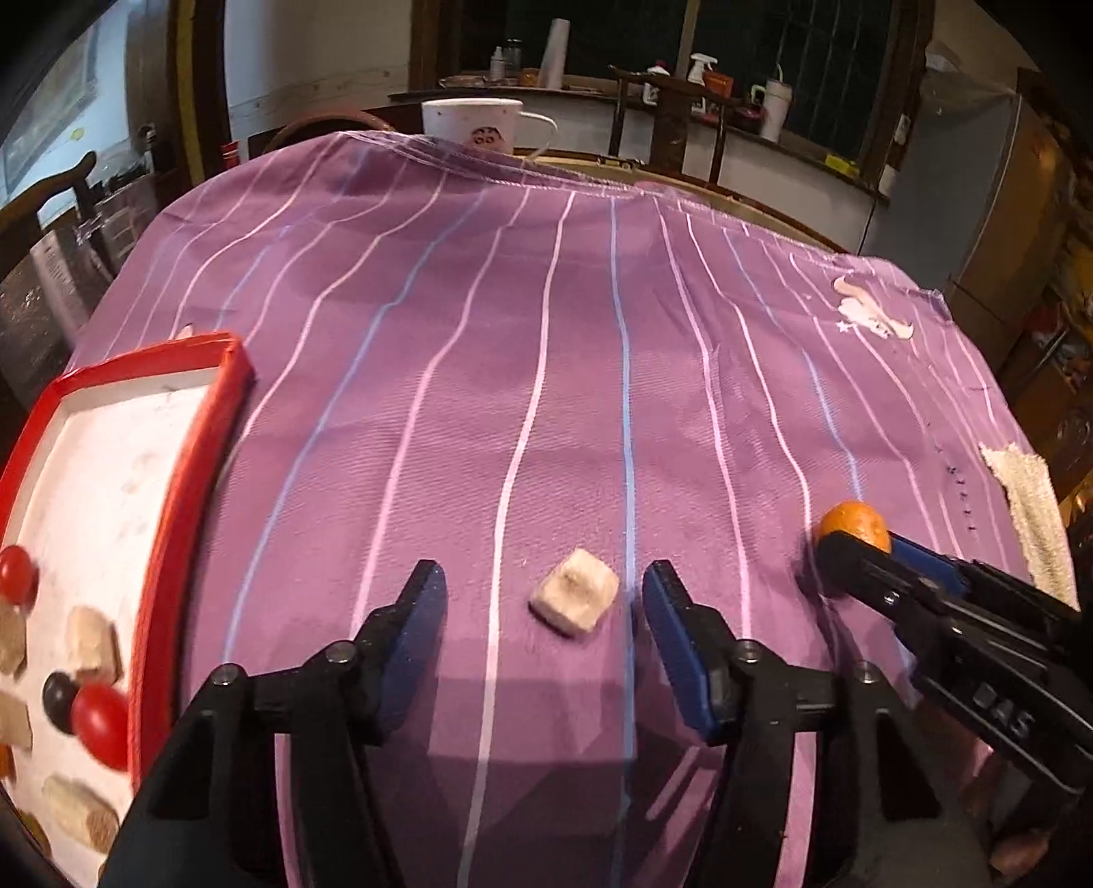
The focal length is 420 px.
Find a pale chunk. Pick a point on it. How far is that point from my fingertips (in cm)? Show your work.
Where the fingertips would meet: pixel (544, 568), depth ≈ 13.1 cm
Pale chunk: pixel (574, 600), depth ≈ 11.1 cm
Forward = object depth − fingertip depth = 11.1 − 13.1 = -2.0 cm
Right of the fingertips ≈ 0.8 cm
Down from the fingertips ≈ 0.4 cm
Total distance = √(forward² + right² + down²) = √((-2.0)² + 0.8² + 0.4²) = 2.2 cm
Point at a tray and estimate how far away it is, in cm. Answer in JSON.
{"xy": [195, 465], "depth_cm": 11.6}
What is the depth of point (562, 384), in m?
0.19
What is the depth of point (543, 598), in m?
0.11
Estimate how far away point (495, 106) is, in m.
0.29
